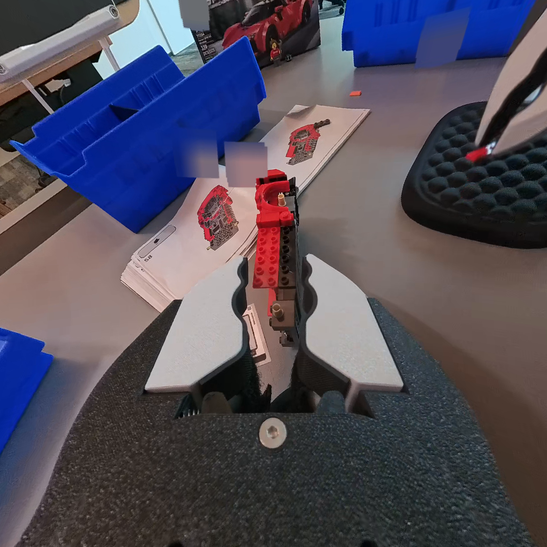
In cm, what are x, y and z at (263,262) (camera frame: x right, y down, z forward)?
(-0.6, -0.7, 15.0)

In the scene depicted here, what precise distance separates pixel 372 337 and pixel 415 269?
0.137 metres

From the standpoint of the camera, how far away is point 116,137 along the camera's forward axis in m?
0.235

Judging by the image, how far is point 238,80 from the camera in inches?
12.07

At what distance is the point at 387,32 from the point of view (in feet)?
1.148

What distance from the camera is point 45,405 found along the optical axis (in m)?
0.199

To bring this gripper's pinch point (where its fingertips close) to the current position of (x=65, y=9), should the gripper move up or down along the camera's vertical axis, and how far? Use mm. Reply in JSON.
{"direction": "up", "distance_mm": 377}

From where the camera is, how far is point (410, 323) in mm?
164

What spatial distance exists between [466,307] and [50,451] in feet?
1.073

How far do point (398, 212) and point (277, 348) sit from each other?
169 millimetres

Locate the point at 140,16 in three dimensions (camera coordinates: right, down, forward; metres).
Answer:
(-1.930, -3.714, 3.318)

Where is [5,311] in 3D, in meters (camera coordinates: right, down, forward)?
(-0.331, 0.047, 0.283)

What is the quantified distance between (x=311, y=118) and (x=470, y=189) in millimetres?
256

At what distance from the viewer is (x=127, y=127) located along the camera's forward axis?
237mm

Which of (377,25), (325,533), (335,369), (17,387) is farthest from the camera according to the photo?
(377,25)

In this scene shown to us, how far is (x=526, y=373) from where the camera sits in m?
0.134

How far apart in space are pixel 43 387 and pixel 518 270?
40.3 centimetres

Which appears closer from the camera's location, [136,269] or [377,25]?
[136,269]

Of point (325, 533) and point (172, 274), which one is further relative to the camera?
point (172, 274)

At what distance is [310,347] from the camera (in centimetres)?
7.3

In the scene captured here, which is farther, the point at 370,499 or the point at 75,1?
the point at 75,1

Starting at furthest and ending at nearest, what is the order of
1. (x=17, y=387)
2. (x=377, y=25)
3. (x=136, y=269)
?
(x=377, y=25), (x=136, y=269), (x=17, y=387)

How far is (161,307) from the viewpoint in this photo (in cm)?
22.7

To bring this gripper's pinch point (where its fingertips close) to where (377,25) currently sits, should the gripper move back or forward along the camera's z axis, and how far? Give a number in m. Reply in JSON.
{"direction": "forward", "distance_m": 0.204}

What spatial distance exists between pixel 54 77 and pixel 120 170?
1.664 m

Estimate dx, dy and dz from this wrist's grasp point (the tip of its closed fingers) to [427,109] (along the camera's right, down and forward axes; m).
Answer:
(0.197, -0.201, 0.149)

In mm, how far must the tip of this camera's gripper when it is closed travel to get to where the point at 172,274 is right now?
148
